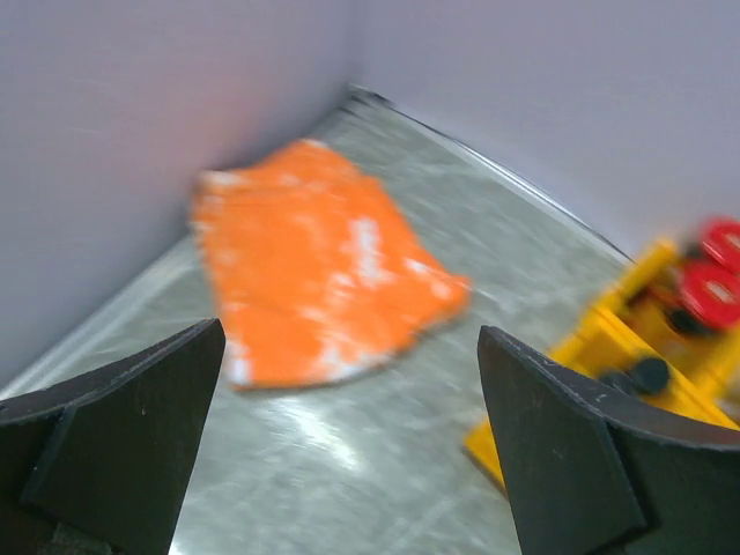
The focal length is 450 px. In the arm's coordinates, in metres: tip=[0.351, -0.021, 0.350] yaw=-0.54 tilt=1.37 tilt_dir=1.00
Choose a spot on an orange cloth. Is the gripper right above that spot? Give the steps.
Orange cloth: at (325, 280)
Going straight down, the gripper lands at: (319, 457)
Gap right in the image ≈ -0.004 m
Gap up in the image ≈ 0.180 m
Image right, in the arm's axes = (cos(yaw), sin(yaw)) = (cos(-0.54), sin(-0.54)) = (0.858, -0.514)
Image up, in the arm's axes = (-sin(yaw), cos(yaw)) = (0.514, 0.858)
Move = gap right × image right + gap up × image up = -0.004 × (0.858, -0.514) + 0.180 × (0.514, 0.858) = (0.089, 0.156) m
Goal = tip + move = (0.351, -0.021) + (0.089, 0.156) = (0.440, 0.135) m
Length of the move = √(0.089² + 0.156²) = 0.180 m
Lined up (within 0.02 m)? 0.180 ≥ 0.02, so no
